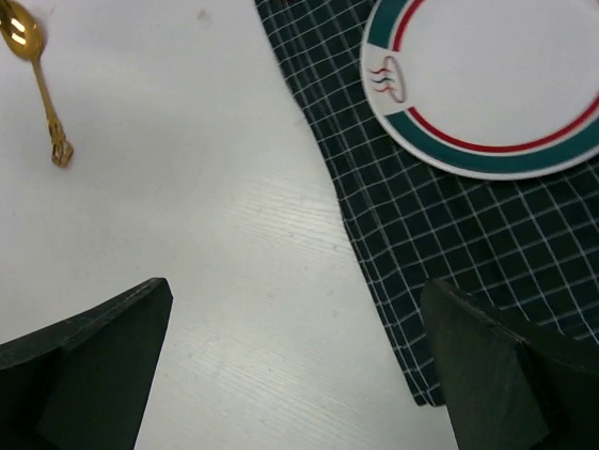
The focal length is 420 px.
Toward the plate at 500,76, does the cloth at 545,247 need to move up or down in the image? up
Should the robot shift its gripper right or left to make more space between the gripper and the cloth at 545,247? left
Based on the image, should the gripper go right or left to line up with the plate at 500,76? right
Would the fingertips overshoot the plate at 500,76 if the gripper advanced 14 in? yes
